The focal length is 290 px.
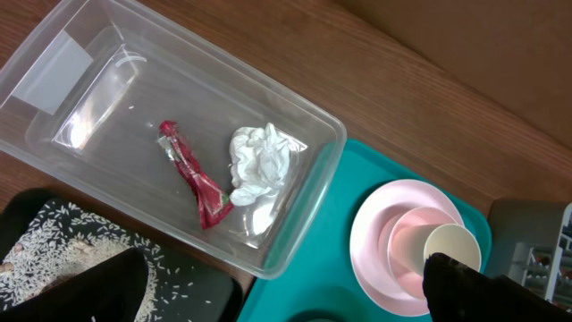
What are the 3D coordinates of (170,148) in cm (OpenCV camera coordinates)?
(-13.9, -1.6, 34.4)

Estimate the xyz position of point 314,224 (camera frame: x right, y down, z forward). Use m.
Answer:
(0.037, 0.087, 0.402)

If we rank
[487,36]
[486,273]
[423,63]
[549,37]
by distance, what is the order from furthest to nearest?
[423,63]
[486,273]
[487,36]
[549,37]

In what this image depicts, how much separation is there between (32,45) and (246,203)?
0.259 metres

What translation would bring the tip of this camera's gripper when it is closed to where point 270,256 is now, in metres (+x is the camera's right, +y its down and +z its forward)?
(-0.020, 0.083, 0.263)

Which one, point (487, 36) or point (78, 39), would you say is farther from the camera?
point (487, 36)

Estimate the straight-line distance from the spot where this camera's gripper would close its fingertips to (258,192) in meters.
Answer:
0.250

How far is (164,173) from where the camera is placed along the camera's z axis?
0.370 m

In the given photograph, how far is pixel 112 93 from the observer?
1.208ft

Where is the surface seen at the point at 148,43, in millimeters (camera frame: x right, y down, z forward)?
(-175, -150, 366)

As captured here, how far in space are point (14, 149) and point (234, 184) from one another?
0.211 meters

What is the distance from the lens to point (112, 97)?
368 mm

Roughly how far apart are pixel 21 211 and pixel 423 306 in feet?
1.704

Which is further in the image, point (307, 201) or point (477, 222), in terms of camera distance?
point (477, 222)

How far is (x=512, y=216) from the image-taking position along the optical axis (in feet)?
1.412

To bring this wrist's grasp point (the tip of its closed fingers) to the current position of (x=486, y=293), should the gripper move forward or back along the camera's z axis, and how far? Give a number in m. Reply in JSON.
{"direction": "back", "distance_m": 0.028}

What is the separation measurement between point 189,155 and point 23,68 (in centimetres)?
17.2

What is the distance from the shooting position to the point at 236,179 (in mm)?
355

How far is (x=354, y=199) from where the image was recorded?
0.419 m

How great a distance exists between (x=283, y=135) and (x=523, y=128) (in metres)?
0.431

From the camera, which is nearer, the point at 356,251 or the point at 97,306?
the point at 97,306

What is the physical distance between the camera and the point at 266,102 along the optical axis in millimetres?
371

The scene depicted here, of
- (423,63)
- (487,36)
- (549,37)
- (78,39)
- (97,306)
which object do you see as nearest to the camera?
(97,306)

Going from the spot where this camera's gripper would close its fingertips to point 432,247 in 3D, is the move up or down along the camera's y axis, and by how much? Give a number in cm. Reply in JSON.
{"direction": "down", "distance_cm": 6.4}

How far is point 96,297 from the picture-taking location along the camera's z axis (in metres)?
0.071

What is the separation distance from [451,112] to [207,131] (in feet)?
1.286

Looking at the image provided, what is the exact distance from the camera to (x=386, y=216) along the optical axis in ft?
1.373
